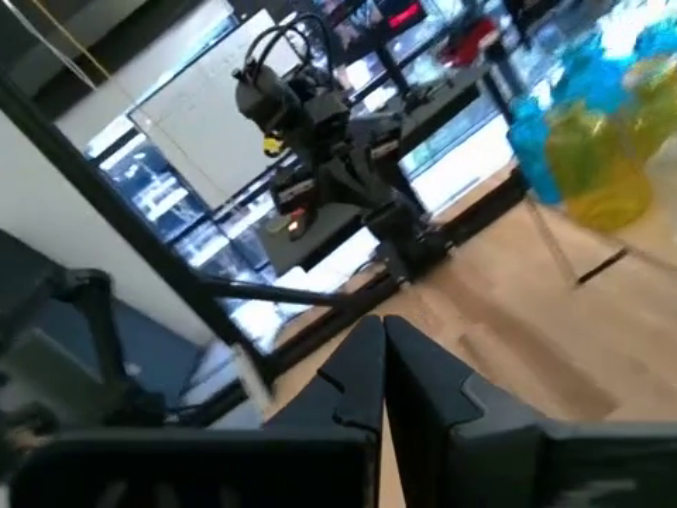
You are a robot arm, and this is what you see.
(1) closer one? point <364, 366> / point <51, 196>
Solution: Point <364, 366>
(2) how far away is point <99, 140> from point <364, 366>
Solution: 3.90 metres
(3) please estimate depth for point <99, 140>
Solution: 3.43 metres
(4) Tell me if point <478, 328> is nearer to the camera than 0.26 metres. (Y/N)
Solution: N
